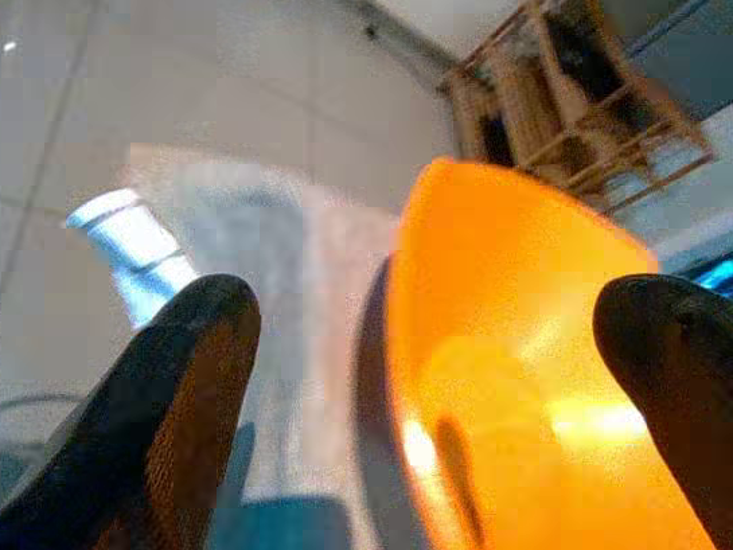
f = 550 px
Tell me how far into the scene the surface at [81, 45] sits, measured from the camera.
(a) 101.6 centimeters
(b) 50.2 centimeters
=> a
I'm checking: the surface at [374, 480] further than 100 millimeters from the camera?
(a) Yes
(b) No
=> a
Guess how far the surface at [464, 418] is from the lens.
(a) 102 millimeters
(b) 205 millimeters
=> b
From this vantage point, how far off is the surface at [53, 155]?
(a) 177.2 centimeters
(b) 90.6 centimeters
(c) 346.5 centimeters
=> b
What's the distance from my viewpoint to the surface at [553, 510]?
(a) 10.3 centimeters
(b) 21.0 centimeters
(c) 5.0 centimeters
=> b
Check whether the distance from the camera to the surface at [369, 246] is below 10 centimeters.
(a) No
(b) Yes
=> a
